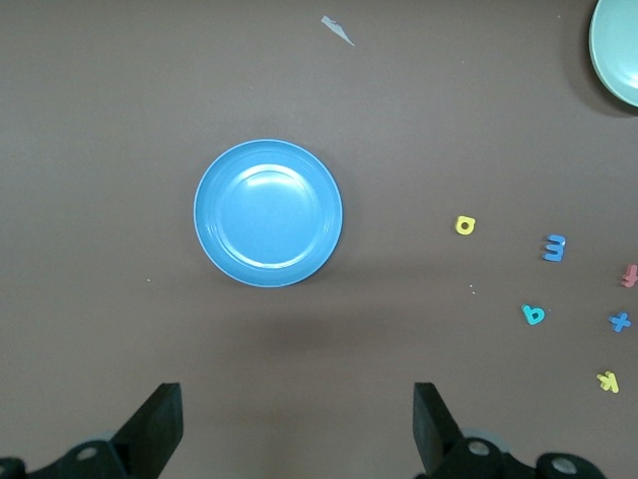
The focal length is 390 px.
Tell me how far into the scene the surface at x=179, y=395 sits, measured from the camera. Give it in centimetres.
15.3 centimeters

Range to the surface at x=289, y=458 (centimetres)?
59.6 centimeters

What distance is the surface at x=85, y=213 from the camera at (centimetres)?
54.7 centimeters

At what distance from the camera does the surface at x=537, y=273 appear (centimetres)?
56.1 centimeters

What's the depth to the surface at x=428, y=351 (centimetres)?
57.5 centimeters

